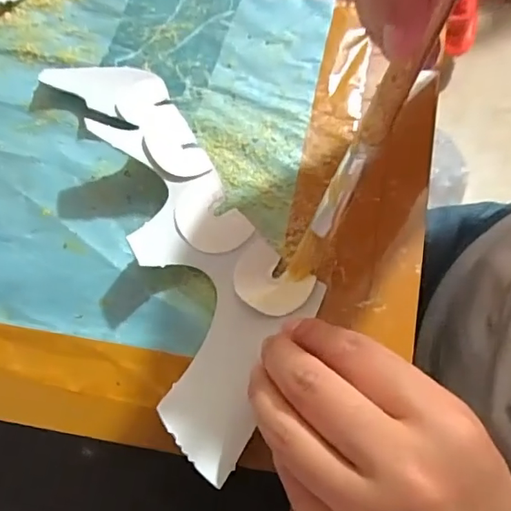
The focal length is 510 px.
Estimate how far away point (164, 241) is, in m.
0.228
